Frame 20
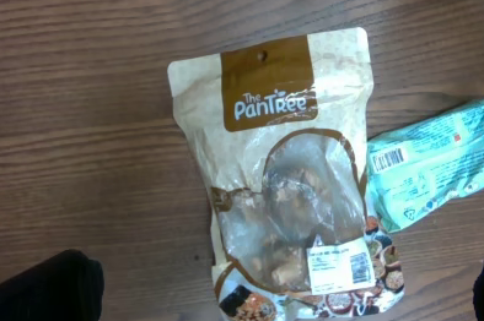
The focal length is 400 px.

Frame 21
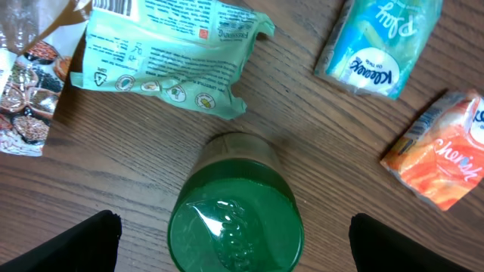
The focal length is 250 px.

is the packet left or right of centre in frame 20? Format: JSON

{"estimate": "right"}

